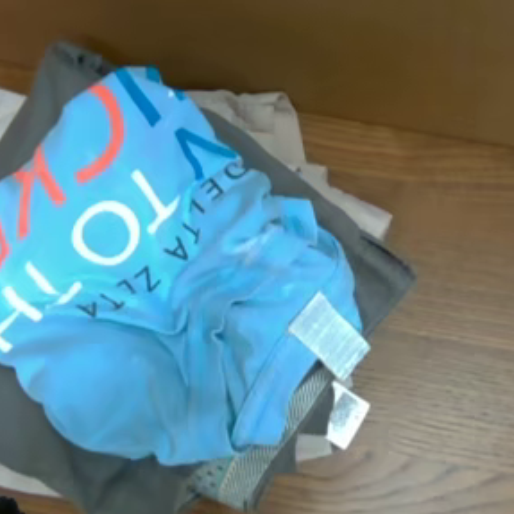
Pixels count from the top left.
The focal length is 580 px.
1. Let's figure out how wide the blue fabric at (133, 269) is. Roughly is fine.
20 cm
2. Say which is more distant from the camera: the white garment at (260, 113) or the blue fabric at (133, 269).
the white garment
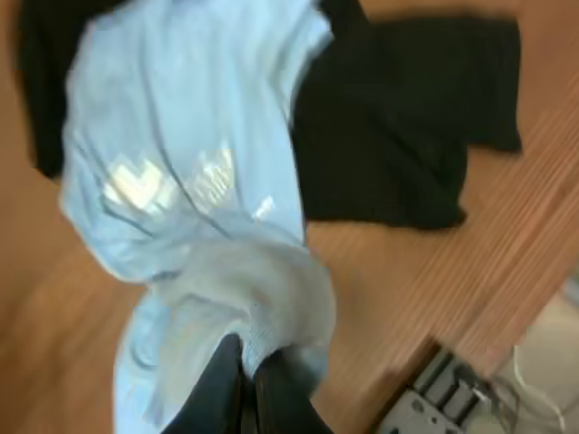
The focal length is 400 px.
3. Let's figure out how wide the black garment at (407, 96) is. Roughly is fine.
23 cm
